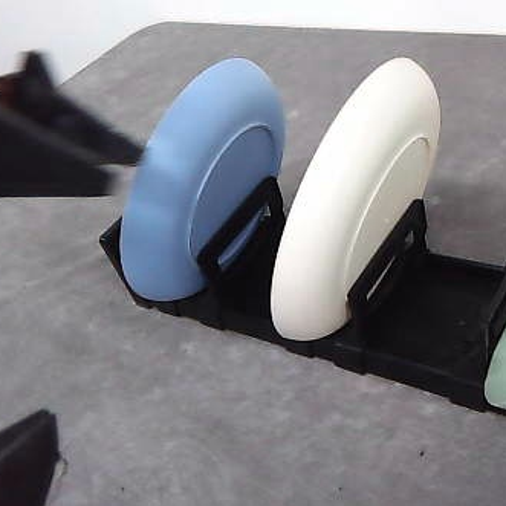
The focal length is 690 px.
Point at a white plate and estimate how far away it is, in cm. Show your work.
Position in the image: (372, 164)
Edge pixels: (275, 328), (427, 75)
Apparent size = √((427 - 275)² + (328 - 75)²) = 295 px
True size ≈ 18.8 cm
Depth = focal length · true size / apparent size = 690 · 18.8 / 295 = 44.0 cm
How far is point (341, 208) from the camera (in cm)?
39.4
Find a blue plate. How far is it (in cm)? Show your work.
Position in the image: (214, 145)
Edge pixels: (130, 283), (265, 75)
Apparent size = √((265 - 130)² + (283 - 75)²) = 248 px
True size ≈ 18.5 cm
Depth = focal length · true size / apparent size = 690 · 18.5 / 248 = 51.5 cm
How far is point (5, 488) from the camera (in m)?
0.093
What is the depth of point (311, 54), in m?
0.890
